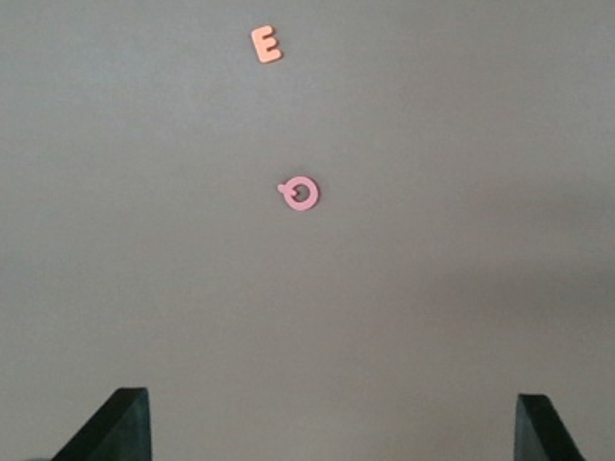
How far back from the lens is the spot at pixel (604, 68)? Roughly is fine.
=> Roughly 0.55 meters from the viewpoint.
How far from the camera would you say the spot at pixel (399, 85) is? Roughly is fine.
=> Depth: 0.57 meters.
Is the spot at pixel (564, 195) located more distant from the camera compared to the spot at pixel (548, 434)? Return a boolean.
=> true
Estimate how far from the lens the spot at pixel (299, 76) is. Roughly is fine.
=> 0.59 meters.
